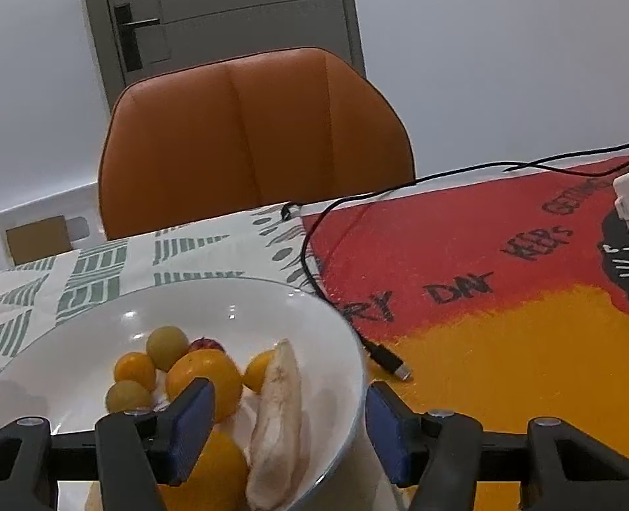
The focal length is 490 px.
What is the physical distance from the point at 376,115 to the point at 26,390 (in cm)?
63.4

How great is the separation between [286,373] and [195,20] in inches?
61.77

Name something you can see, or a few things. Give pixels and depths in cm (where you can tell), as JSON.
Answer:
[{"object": "black cable", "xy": [340, 312]}, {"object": "pomelo segment", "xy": [277, 424], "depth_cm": 18.0}, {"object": "orange chair", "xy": [254, 133], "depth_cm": 76.8}]

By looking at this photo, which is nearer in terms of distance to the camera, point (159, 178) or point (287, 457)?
point (287, 457)

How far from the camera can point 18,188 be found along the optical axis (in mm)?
1533

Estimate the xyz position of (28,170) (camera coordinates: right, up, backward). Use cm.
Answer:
(-100.8, 31.1, -151.9)

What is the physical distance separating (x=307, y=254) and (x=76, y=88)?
146.1 centimetres

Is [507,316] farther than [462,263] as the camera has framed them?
No

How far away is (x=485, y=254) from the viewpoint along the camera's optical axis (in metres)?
0.379

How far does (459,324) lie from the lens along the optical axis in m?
0.302

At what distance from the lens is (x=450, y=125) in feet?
3.889

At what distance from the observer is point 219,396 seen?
0.724 ft

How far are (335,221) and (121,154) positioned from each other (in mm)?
370

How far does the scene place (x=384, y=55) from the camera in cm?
147.6

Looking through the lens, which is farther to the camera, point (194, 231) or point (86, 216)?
point (86, 216)

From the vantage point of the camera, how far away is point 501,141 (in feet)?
3.236

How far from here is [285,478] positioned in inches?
6.38

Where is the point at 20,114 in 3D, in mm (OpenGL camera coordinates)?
(-1007, 500, -1439)
